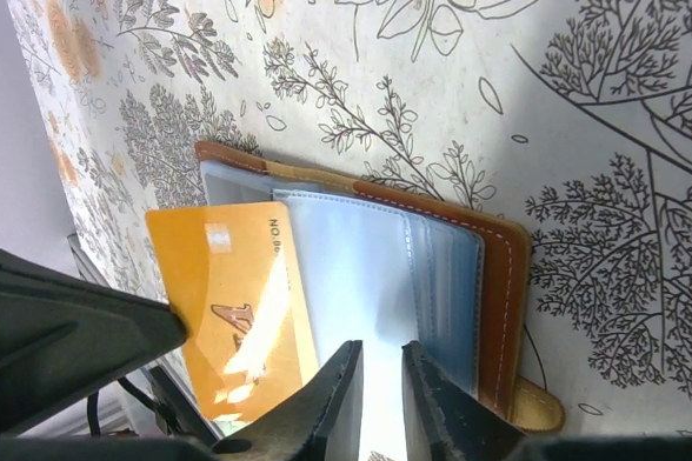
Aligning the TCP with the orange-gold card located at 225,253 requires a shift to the left.
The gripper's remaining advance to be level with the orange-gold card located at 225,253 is 4.0 centimetres.
